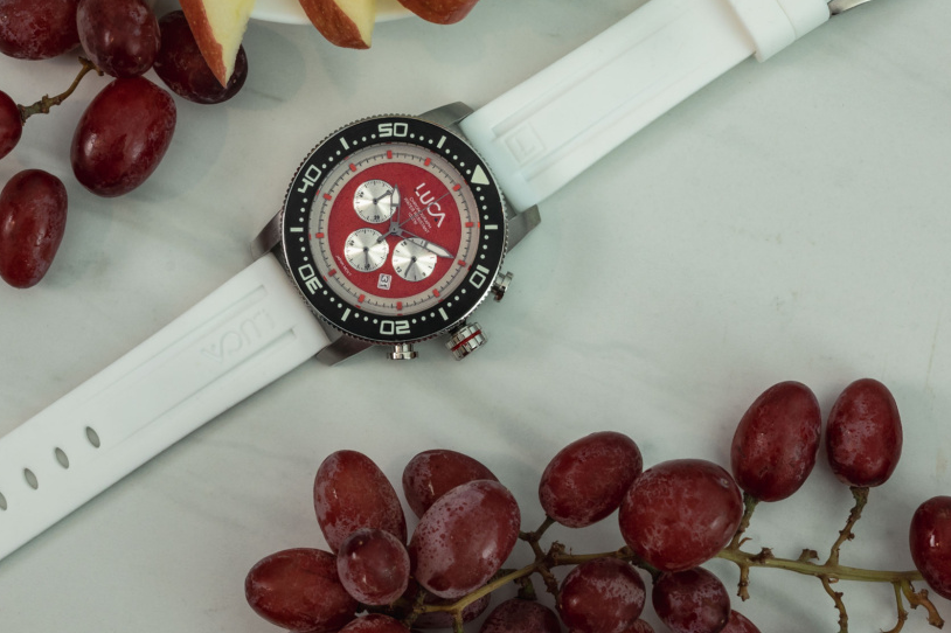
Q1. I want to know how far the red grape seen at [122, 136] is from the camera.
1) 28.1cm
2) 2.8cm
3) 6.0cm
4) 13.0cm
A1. 1) 28.1cm

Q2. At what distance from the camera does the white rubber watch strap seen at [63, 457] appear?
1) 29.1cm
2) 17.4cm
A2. 1) 29.1cm

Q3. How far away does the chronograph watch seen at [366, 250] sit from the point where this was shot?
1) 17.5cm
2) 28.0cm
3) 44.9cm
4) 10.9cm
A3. 2) 28.0cm

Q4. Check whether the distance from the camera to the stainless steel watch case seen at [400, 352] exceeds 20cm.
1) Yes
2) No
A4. 1) Yes

